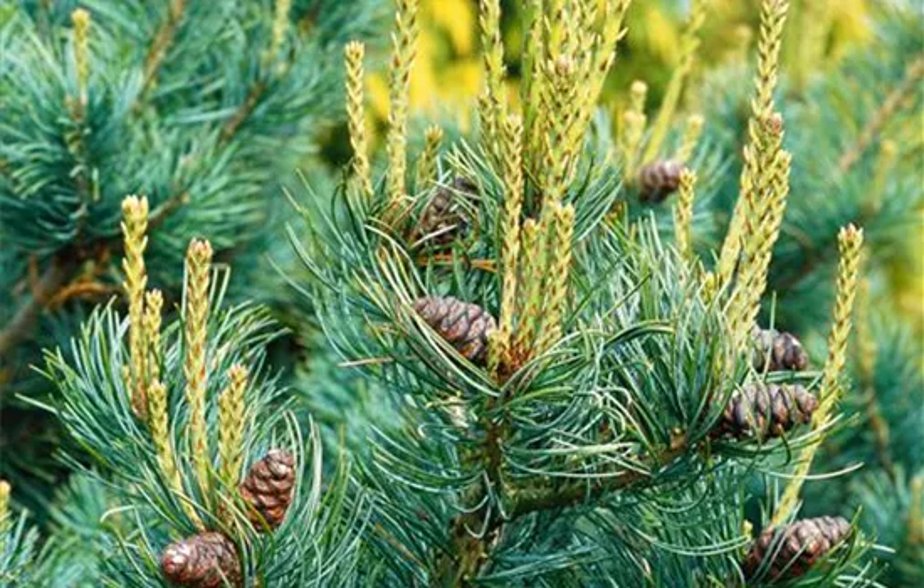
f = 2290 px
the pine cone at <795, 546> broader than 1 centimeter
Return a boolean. True
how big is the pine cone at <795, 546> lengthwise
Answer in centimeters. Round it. I make the pine cone at <795, 546> about 6 centimeters.
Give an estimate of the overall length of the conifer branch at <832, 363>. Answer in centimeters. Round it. Roughly 15 centimeters.
